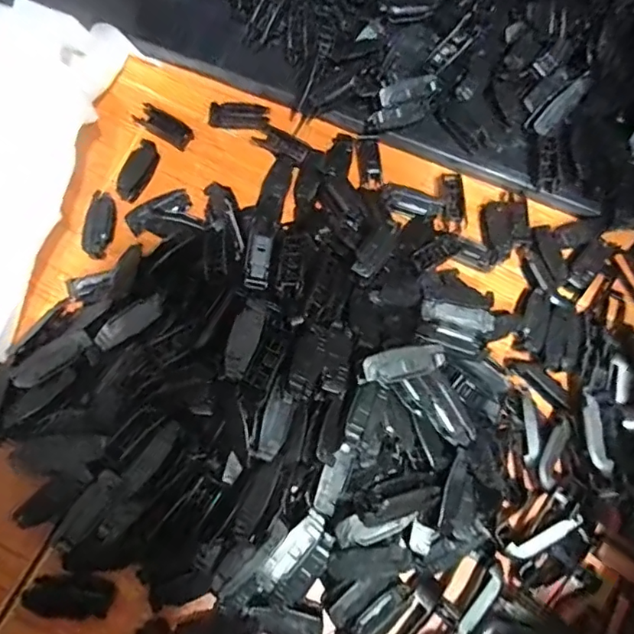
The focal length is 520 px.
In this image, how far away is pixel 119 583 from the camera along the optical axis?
0.322 m

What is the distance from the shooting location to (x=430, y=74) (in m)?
0.392

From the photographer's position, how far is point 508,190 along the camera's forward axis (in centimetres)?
41.6

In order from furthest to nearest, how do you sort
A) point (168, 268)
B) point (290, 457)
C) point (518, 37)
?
point (518, 37), point (168, 268), point (290, 457)

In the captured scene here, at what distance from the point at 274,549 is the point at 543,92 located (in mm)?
387

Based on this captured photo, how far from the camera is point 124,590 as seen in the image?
321 mm

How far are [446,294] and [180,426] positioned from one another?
0.195 metres

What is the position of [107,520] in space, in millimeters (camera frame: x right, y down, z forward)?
(-122, 118, 312)

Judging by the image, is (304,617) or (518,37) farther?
(518,37)

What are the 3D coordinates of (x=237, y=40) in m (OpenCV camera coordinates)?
(-0.065, -0.226, 0.411)

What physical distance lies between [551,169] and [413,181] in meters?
0.107

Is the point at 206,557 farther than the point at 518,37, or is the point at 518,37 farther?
the point at 518,37

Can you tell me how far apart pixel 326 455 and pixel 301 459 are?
1.6 centimetres

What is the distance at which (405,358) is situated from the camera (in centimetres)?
29.6

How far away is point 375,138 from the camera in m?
0.414

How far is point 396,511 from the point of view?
30.3cm

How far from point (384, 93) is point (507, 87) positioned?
0.104 m

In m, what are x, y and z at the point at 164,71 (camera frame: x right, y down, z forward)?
(-0.128, -0.206, 0.424)

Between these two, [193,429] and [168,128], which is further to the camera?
[168,128]

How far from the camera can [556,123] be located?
405 millimetres

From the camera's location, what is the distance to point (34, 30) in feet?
1.316

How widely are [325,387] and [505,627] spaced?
18.8 centimetres

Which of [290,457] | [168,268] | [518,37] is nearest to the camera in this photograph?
[290,457]
